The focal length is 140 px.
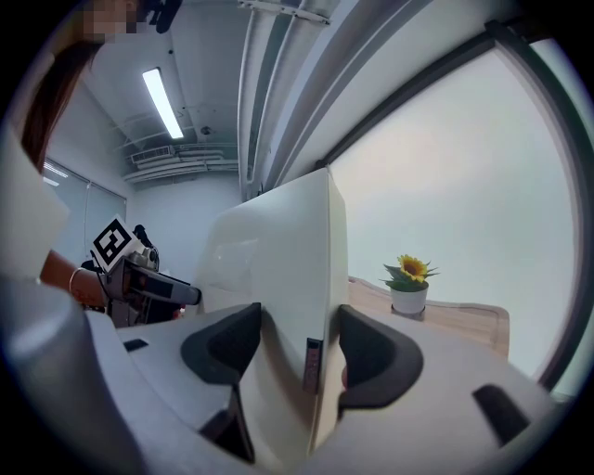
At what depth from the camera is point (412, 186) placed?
2.134 ft

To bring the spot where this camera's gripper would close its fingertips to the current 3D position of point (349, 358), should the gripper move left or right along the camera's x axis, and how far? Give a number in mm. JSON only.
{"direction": "right", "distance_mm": 40}

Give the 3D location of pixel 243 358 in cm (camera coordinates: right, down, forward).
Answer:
(-3.4, 7.5, 6.6)

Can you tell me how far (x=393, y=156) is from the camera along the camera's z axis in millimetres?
723

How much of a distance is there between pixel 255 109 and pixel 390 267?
2.885m

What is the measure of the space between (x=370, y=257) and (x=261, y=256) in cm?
109.3

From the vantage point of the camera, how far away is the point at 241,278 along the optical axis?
121 millimetres

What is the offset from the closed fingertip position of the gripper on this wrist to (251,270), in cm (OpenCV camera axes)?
(-3.5, -2.3, 1.2)

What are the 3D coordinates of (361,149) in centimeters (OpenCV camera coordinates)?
(48.7, -67.9, 95.3)

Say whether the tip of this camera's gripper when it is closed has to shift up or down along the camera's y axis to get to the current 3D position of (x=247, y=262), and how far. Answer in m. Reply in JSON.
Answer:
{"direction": "up", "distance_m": 0.029}

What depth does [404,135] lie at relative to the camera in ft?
2.020

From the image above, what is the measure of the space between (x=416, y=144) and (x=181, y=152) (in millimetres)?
3665

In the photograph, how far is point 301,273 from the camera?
99 mm

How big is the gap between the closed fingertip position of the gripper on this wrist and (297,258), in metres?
0.037

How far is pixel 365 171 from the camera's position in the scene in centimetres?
96.3

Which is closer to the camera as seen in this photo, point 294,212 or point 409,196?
point 294,212

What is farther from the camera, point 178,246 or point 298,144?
point 178,246

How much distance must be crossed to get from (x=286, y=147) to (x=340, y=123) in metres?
0.739

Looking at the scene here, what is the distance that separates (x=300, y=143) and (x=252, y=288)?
1.388 m

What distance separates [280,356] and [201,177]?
3.751m

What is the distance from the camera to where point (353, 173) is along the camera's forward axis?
42.81 inches

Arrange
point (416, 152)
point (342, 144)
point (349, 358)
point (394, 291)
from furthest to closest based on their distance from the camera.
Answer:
point (342, 144)
point (416, 152)
point (394, 291)
point (349, 358)

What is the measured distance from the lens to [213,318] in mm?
63

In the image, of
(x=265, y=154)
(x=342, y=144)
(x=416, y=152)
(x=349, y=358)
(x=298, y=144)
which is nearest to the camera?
(x=349, y=358)

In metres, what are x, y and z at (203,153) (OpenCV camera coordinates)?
(-1.966, -1.694, 2.309)

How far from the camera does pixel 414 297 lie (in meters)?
0.276

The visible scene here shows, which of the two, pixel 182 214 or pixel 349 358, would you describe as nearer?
pixel 349 358
